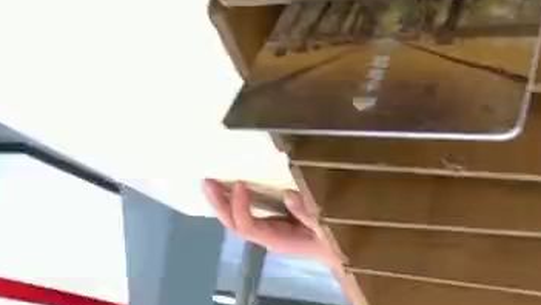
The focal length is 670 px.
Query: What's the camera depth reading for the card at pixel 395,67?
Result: 12.0 cm
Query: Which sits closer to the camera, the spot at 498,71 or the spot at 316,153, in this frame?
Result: the spot at 498,71
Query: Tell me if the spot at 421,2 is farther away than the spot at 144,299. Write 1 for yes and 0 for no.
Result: 0
